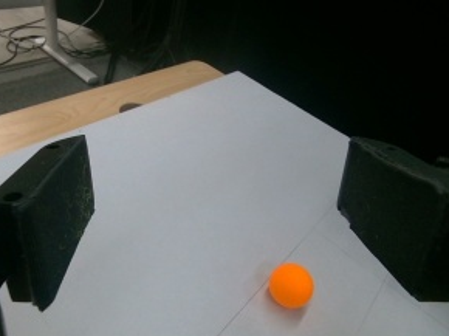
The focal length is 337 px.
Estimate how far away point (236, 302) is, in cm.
31.1
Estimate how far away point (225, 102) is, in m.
0.573
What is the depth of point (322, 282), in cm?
34.9
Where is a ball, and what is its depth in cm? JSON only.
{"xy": [291, 285], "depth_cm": 29.6}
